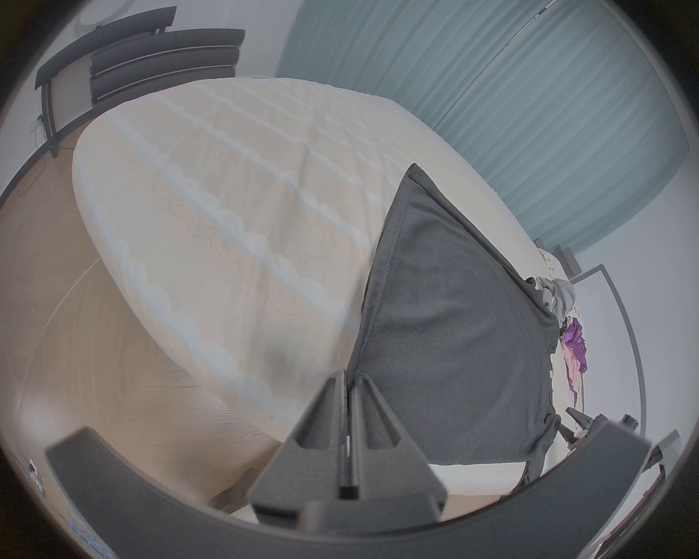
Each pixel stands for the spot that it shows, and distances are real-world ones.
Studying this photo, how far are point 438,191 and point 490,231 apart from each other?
25.4 cm

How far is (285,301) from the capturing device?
124 mm

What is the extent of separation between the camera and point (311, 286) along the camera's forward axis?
13.7cm

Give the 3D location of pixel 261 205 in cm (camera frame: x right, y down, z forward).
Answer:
(-7.4, -6.2, 14.4)

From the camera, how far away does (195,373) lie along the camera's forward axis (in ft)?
0.310

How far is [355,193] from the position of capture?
0.206 metres

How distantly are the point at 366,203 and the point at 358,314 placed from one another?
0.132 metres

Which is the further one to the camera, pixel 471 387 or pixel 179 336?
pixel 471 387

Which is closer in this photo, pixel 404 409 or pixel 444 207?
pixel 404 409

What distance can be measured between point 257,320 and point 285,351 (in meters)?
0.026

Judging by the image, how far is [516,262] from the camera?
44.7 cm

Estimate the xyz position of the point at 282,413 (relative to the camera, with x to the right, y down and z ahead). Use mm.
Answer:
(-41, 83, 98)

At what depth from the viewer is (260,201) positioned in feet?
0.477

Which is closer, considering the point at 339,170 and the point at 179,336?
the point at 179,336

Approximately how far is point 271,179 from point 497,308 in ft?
1.135

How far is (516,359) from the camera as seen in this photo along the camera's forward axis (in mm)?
218

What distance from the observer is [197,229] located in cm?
11.3

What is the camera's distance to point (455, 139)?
3.610 ft

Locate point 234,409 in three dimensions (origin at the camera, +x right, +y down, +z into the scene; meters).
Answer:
(-0.078, 0.089, 0.100)

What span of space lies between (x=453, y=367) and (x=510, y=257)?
47.7cm

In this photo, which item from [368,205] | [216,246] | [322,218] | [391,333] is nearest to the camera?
[216,246]

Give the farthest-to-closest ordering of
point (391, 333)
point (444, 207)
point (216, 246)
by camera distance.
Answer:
1. point (444, 207)
2. point (391, 333)
3. point (216, 246)

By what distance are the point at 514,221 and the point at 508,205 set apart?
59.2 cm
